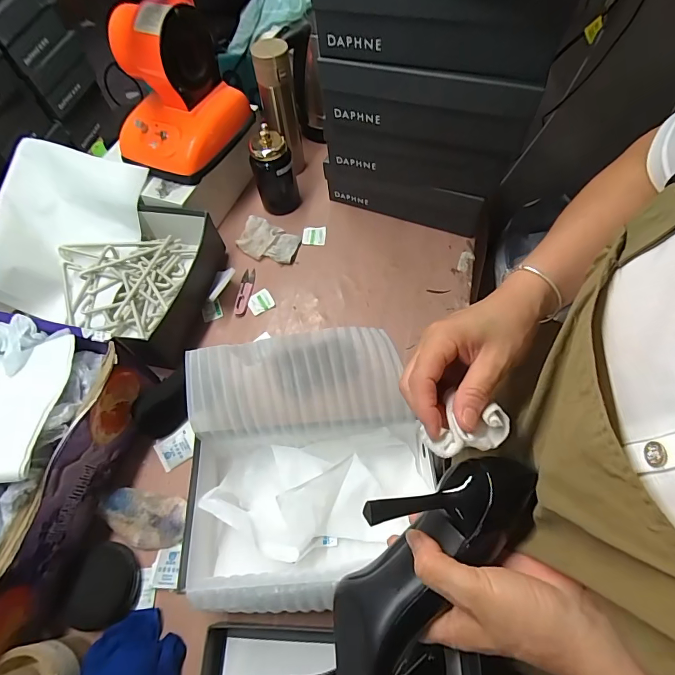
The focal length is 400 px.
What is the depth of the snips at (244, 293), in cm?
73.0
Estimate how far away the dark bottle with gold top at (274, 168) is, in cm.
76.5
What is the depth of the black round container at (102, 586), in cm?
50.4
